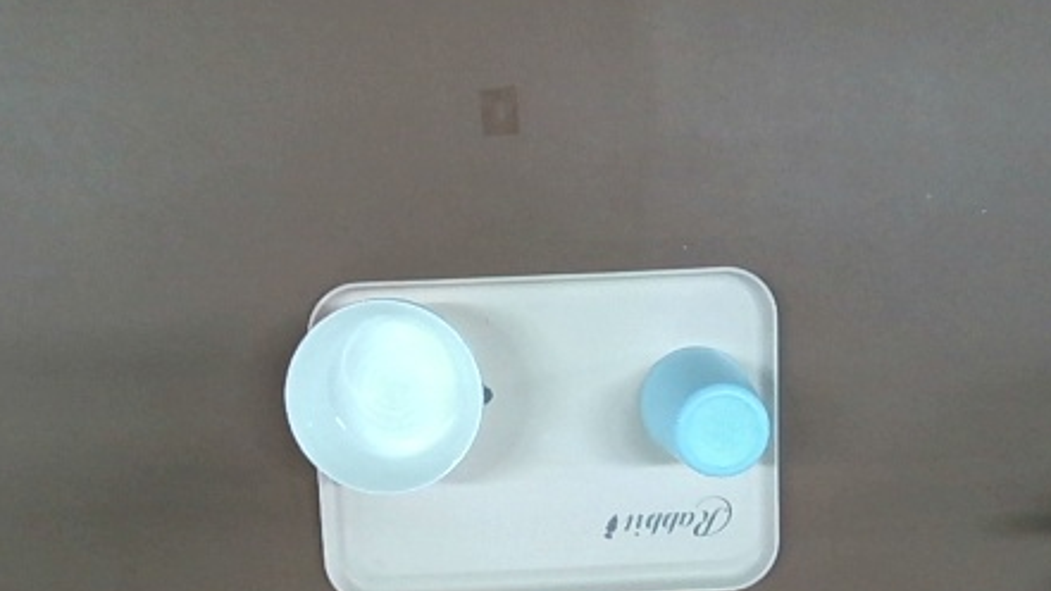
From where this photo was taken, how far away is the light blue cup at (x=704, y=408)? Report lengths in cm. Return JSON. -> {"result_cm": 52.0}
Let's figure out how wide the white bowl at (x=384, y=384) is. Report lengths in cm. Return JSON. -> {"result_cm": 12.2}
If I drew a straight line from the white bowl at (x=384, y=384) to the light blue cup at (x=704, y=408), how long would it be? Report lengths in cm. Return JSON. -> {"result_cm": 20.6}
